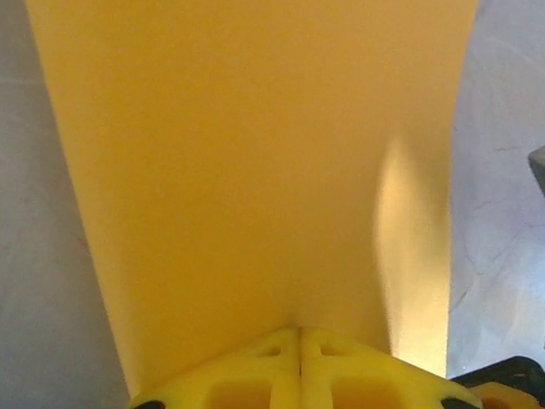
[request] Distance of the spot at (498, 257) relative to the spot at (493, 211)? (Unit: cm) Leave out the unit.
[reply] 2.2
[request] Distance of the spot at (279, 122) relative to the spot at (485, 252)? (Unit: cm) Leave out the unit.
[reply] 10.5
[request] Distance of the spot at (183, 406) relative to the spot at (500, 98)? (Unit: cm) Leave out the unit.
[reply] 11.9
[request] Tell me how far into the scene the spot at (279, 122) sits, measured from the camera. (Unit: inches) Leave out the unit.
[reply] 3.1
